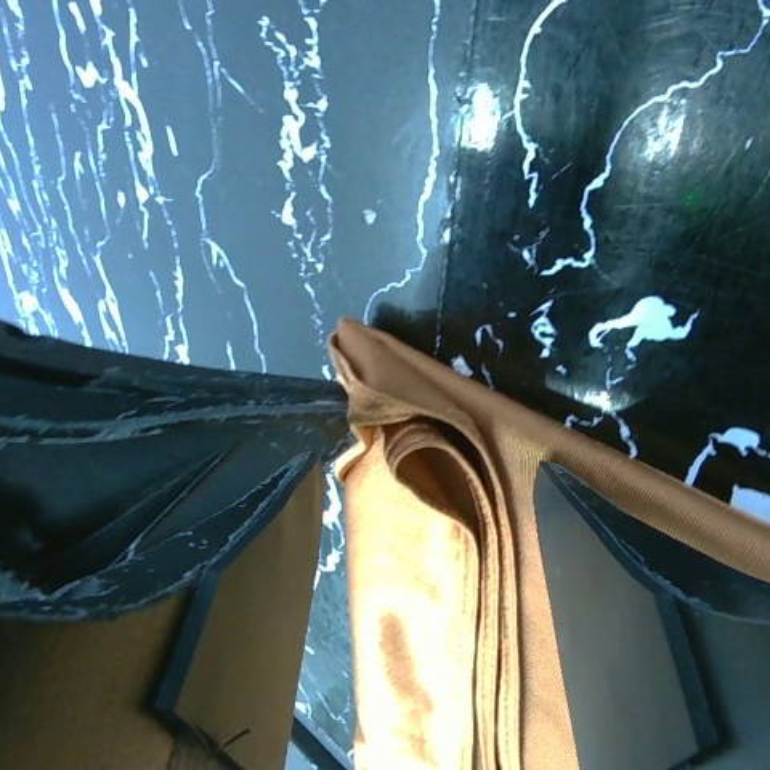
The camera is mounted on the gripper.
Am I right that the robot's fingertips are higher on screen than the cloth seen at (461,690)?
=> Yes
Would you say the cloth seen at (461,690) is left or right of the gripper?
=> Right
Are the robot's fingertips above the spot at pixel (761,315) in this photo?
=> No
